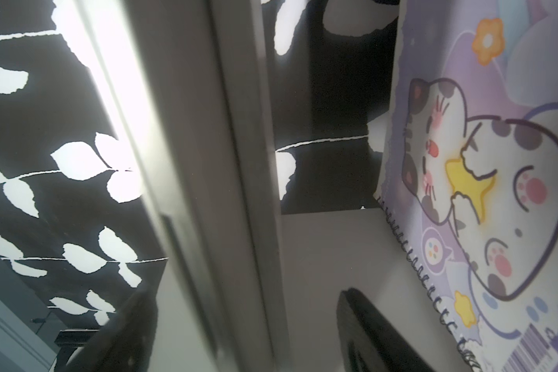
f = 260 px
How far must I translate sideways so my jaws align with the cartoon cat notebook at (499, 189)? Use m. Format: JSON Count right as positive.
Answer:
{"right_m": 0.127}
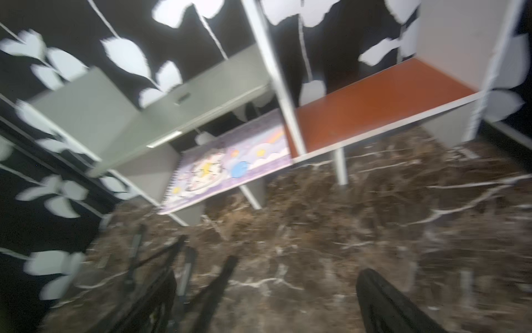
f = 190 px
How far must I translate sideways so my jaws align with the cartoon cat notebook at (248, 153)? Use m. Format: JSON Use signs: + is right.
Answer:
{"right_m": -0.033}
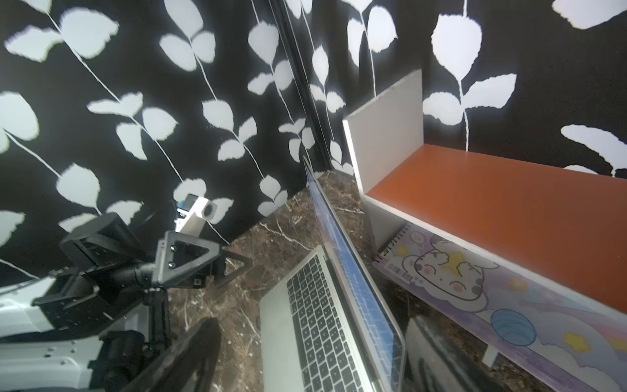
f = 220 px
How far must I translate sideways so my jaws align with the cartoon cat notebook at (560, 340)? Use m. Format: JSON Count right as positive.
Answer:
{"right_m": 0.270}
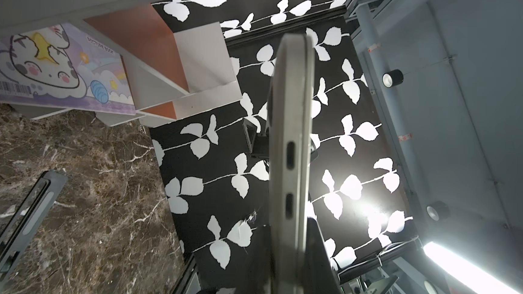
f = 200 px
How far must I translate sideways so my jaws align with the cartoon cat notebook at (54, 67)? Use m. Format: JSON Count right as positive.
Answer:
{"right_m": -0.312}
